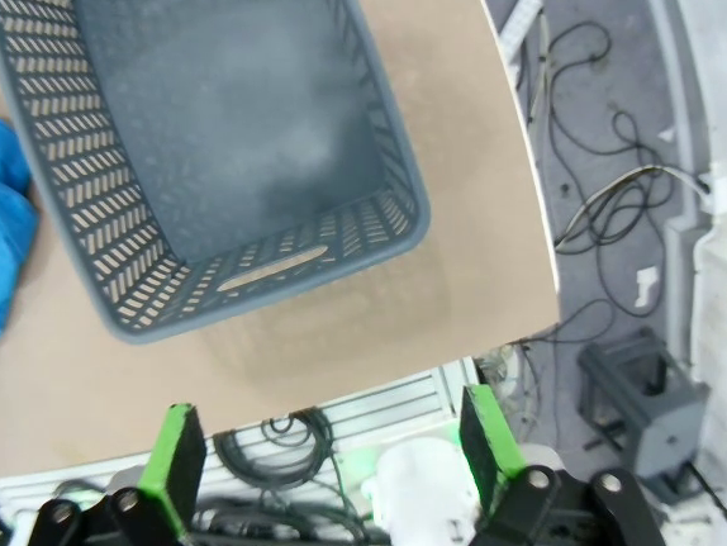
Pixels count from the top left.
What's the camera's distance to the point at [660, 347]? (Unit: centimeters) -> Around 136.9 cm.
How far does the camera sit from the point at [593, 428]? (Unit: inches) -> Approximately 59.9 in.
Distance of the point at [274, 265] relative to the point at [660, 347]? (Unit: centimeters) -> My estimate is 155.1 cm.
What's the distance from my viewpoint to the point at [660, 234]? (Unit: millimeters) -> The point at [660, 234] sits about 1342 mm away.
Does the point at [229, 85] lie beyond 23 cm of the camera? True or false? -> true
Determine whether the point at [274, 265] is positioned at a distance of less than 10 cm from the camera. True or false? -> false
